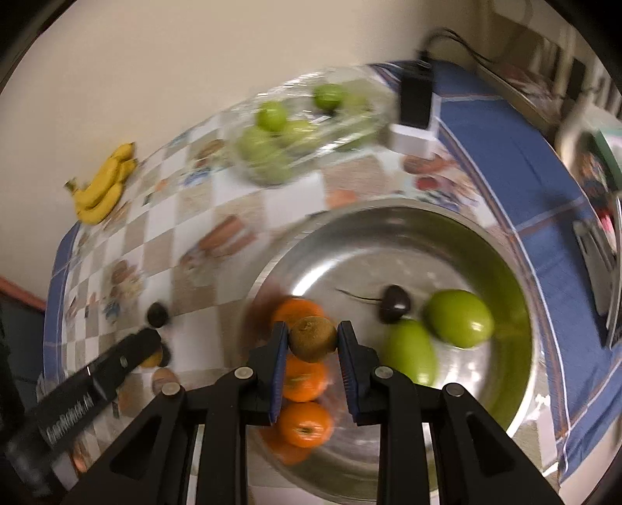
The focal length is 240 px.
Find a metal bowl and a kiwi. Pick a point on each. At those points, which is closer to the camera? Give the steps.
Metal bowl: pixel (361, 248), depth: about 19.9 cm
Kiwi: pixel (314, 333), depth: about 11.2 cm
Comparison: 11.2 < 19.9
Answer: kiwi
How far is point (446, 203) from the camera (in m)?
0.197
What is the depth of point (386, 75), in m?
0.296
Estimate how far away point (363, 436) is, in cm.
15.0
